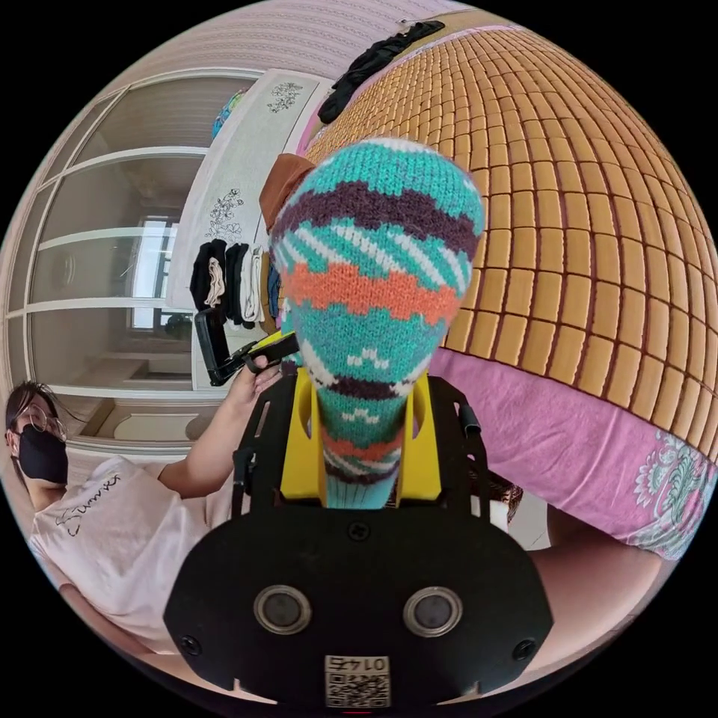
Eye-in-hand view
Judging by depth only, is the point at (188,246) nearer to the viewer than the point at (369,348)? Answer yes or no. No.
Which lies at the greater depth: the point at (416,451) or the point at (258,263)? point at (258,263)
the point at (262,456) or the point at (233,233) nearer to camera point at (262,456)
distance camera the point at (311,344)
Report lengths in cm. Leave out the unit. 7.8
How far would I have to move to get from the point at (416,451) to the point at (188,246) in a straight line, in cm? Leave out the unit. 143.1
Measure the point at (258,263) to the point at (311,344), straight line. Report lengths in cm. Leave out the unit. 87.8
